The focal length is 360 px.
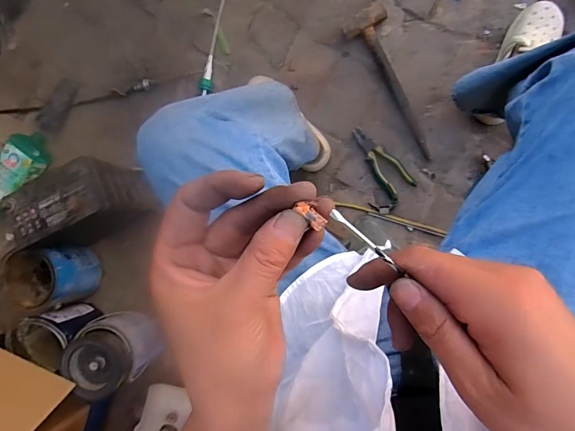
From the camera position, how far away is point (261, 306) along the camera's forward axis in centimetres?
17.3

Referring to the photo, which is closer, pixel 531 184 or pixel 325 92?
pixel 531 184

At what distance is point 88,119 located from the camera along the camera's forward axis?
100.5 cm

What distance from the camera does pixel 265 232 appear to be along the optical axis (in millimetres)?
172

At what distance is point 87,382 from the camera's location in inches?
31.97

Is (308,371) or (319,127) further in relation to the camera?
(319,127)

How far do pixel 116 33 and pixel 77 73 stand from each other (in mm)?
151

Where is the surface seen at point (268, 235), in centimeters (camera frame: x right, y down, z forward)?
(-0.8, 1.0, 17.1)

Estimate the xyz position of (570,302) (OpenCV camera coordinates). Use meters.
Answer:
(0.307, 0.094, 0.369)

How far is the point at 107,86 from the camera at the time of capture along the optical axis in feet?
3.245

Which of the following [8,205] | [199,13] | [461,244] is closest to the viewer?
[461,244]

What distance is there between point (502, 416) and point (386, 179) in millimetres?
742

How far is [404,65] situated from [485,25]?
0.191m

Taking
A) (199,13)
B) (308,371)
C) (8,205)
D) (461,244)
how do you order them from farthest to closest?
1. (199,13)
2. (8,205)
3. (461,244)
4. (308,371)

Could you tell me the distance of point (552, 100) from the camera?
0.409 metres

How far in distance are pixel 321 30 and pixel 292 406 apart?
83.1cm

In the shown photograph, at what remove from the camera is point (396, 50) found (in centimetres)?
85.6

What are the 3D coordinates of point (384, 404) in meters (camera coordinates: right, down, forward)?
(0.069, 0.133, 0.240)

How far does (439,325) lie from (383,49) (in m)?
0.843

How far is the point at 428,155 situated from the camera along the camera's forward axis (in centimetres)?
83.3

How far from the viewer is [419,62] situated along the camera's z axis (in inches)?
33.31

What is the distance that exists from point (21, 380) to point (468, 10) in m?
1.321

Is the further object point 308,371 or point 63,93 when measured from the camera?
point 63,93
